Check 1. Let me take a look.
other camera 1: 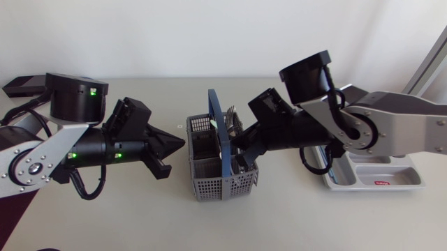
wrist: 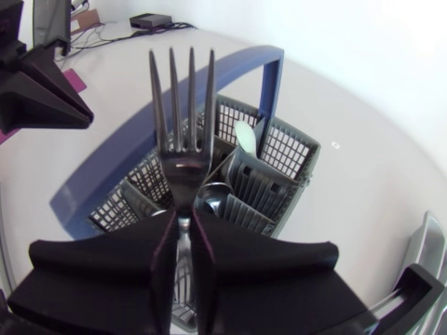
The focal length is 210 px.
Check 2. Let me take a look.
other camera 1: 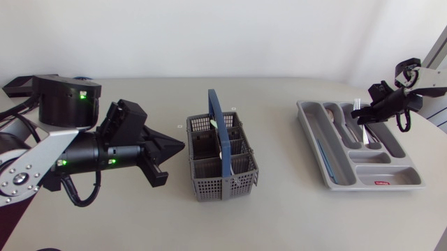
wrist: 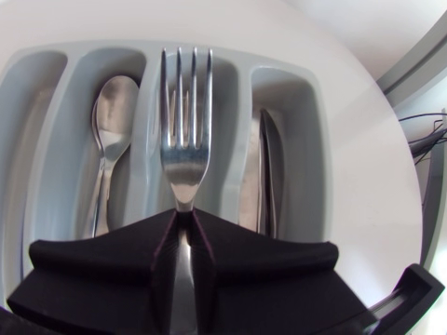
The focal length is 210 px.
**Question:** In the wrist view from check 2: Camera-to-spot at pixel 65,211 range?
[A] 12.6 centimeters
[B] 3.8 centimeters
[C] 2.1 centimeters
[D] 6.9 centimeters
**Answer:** A

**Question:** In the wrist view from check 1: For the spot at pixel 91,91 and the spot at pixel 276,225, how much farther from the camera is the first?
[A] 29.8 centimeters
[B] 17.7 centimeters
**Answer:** A

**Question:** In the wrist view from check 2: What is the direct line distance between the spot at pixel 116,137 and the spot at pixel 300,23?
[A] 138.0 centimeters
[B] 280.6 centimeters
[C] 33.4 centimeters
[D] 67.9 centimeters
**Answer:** C

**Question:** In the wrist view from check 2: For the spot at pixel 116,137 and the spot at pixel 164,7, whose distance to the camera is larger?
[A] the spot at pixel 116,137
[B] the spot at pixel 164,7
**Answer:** B

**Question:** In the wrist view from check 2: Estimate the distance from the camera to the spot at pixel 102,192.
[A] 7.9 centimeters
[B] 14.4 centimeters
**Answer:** B

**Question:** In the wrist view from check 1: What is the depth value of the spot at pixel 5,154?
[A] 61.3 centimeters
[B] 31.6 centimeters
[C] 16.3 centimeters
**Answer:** B

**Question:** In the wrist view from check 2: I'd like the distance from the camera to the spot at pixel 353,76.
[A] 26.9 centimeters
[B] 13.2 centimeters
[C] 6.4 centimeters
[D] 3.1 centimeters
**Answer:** A

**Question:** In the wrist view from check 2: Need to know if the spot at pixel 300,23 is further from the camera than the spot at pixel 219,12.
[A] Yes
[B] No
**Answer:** A

